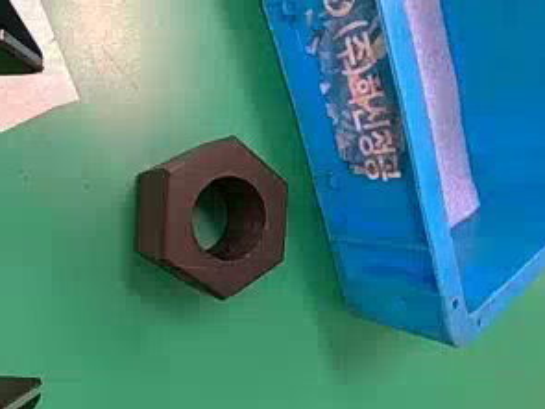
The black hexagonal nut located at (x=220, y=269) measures 9.1 cm across.
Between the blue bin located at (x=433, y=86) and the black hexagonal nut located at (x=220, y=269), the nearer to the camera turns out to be the black hexagonal nut.
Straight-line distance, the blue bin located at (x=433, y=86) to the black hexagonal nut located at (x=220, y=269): 29.8 cm.
